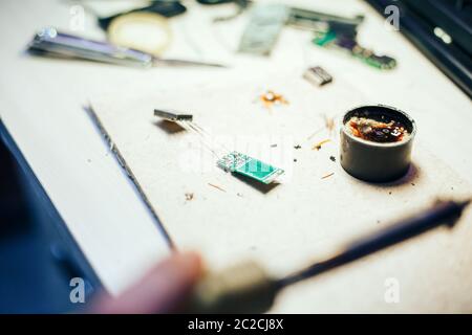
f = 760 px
Depth to the electronic component at <250, 168>, please.
=> 382 mm
I'd like the distance from the camera to the blurred tool at <100, 50>.
=> 475 mm
What's the depth of the round metal tin at <377, 152> in this frame?
=> 366 mm
What depth does the camera see the spot at <394, 195> at?
=> 371 mm
Is the gap between the camera and the spot at <453, 114> smaller than 240 mm? Answer yes or no.
=> no
